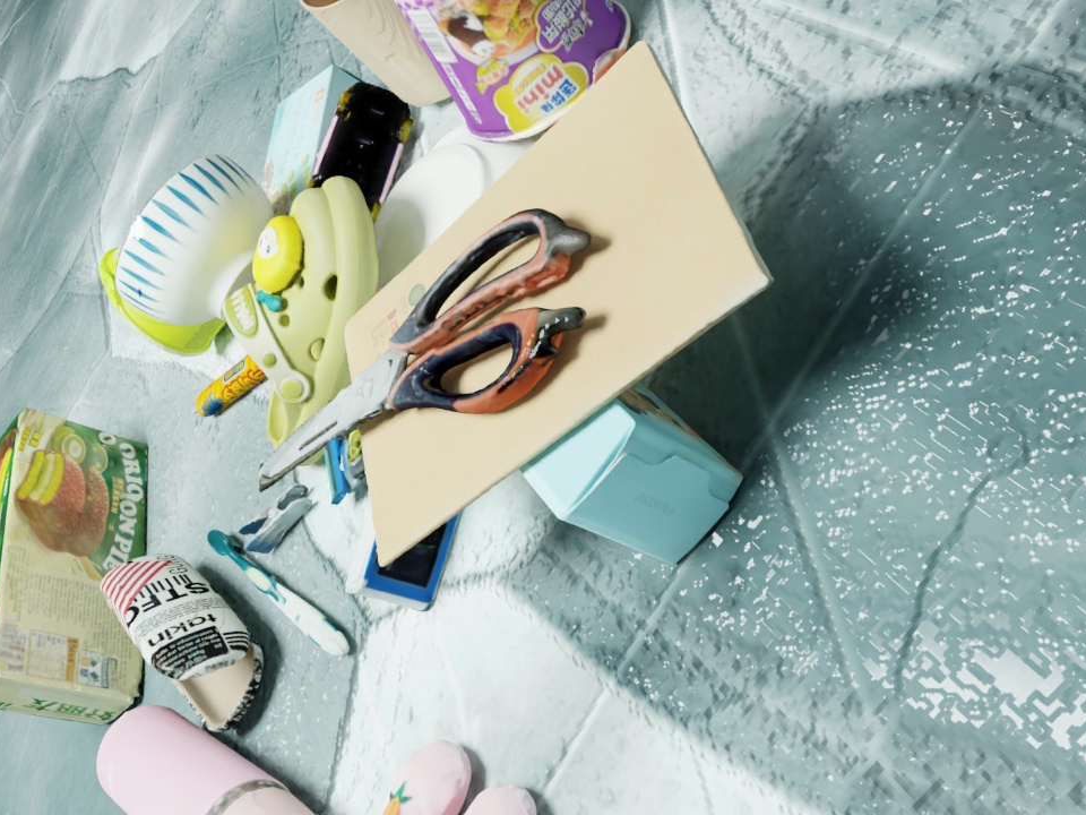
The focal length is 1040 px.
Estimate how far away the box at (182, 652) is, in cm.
69.0
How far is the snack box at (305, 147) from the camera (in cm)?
75.4
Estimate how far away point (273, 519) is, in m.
0.664
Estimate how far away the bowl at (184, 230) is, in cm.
68.0
